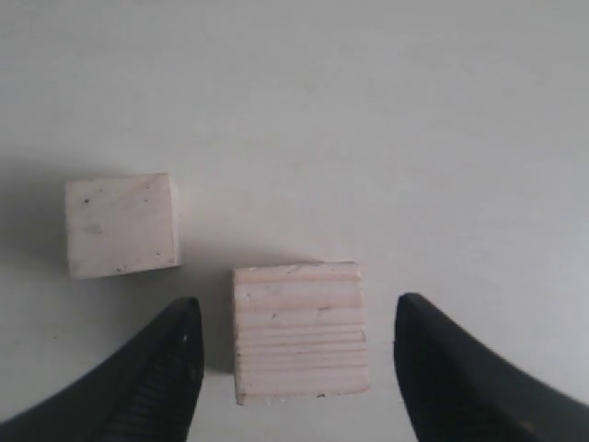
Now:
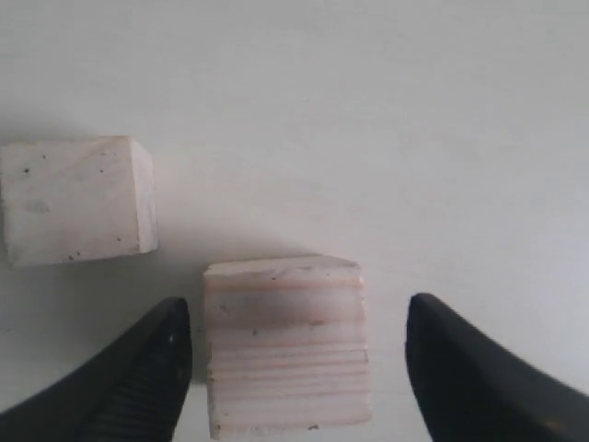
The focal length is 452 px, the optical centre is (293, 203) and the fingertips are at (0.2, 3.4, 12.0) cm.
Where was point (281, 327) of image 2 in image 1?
[295, 311]
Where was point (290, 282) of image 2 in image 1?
[302, 275]
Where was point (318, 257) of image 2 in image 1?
[321, 262]
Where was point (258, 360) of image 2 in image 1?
[276, 338]
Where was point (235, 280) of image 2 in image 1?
[258, 273]
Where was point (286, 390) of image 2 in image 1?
[299, 364]
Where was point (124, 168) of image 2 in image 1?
[164, 197]
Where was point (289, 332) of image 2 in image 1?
[301, 316]
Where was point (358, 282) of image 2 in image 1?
[356, 275]
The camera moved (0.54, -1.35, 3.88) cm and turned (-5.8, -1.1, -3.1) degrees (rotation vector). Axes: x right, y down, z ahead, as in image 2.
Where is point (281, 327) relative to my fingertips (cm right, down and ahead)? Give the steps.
In image 1: (295, 311)
Lens distortion: small
Without the rotation = (295, 311) rotated by (5.8, 1.1, 3.1) degrees = (299, 264)
Shift in y = 264 − 327 = -63 px
Pixels from centre = 264 − 203 = 61 px
Depth = (focal length × move down − pixels from centre × move ahead) ÷ shift = (452 × (-1.35) − 61 × 3.88) ÷ (-63) = (-610.2 − 236.68) ÷ (-63) = -846.88 ÷ (-63) = 13.4 cm
Right of the camera = (x − centre x) × depth ÷ focal length = (281 − 293) × 13.4 ÷ 452 = -0.4 cm
Down from the camera = (y − centre y) × depth ÷ focal length = (327 − 203) × 13.4 ÷ 452 = 3.7 cm
From the fingertips = (right, down, depth) − fingertips = (-0.4, 3.7, 13.4) − (0.2, 3.4, 12.0) = (-0.6, 0.3, 1.4) cm
Would closing now pinch that exact spot? maybe
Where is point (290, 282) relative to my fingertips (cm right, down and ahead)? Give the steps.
In image 1: (302, 275)
Lens distortion: small
Without the rotation = (302, 275) rotated by (5.8, 1.1, 3.1) degrees = (308, 229)
Shift in y = 229 − 282 = -53 px
Pixels from centre = 229 − 203 = 26 px
Depth = (focal length × move down − pixels from centre × move ahead) ÷ shift = (452 × (-1.35) − 26 × 3.88) ÷ (-53) = (-610.2 − 100.88) ÷ (-53) = -711.08 ÷ (-53) = 13.4 cm
Right of the camera = (x − centre x) × depth ÷ focal length = (290 − 293) × 13.4 ÷ 452 = -0.1 cm
Down from the camera = (y − centre y) × depth ÷ focal length = (282 − 203) × 13.4 ÷ 452 = 2.3 cm
From the fingertips = (right, down, depth) − fingertips = (-0.1, 2.3, 13.4) − (0.2, 3.4, 12.0) = (-0.3, -1.1, 1.4) cm
Would closing now pinch that exact spot? no
